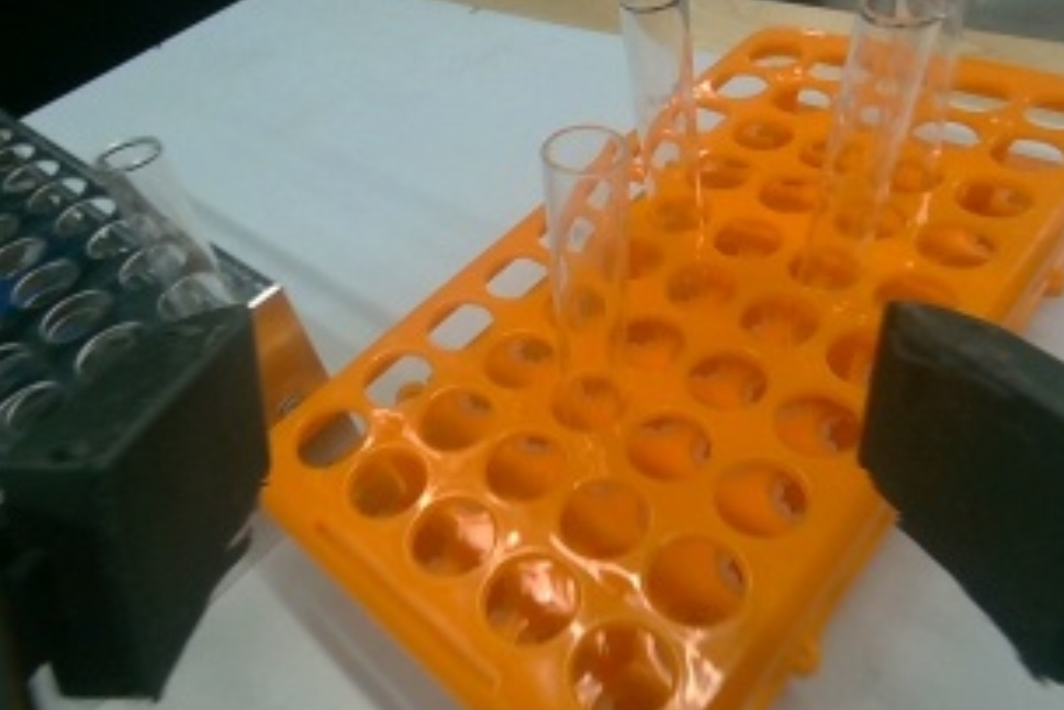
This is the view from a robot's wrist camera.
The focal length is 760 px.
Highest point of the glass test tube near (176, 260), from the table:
111 mm.
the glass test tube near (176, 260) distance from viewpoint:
188 mm.
